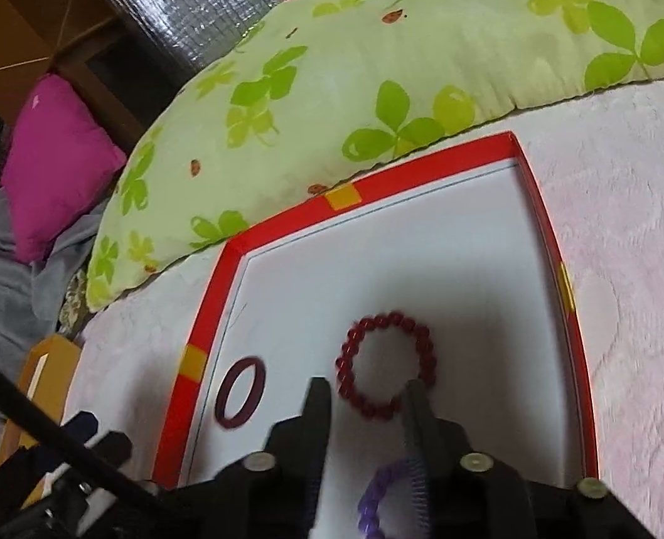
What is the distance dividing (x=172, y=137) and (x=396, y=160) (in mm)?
280

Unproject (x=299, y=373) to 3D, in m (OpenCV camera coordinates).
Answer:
(-0.021, 0.066, 0.241)

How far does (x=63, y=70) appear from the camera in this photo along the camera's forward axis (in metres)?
0.669

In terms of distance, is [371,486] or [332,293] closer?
[371,486]

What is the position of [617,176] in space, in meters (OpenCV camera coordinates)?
(0.185, -0.065, 0.197)

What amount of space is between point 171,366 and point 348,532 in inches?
9.91

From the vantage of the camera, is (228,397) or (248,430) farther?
(228,397)

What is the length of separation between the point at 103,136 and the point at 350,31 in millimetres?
648

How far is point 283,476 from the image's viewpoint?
80mm

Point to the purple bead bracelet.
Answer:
(393, 511)

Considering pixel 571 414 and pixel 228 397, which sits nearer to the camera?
pixel 571 414

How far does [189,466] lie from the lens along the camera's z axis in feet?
0.815

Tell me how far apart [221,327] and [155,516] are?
26.5cm

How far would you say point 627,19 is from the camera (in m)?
0.191

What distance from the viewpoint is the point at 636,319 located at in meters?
0.147

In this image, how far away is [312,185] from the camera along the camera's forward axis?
13.97 inches

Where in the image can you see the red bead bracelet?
(386, 364)

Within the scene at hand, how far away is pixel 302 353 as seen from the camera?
0.250 m

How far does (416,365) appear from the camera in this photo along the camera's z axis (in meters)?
0.196

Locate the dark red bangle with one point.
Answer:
(240, 391)
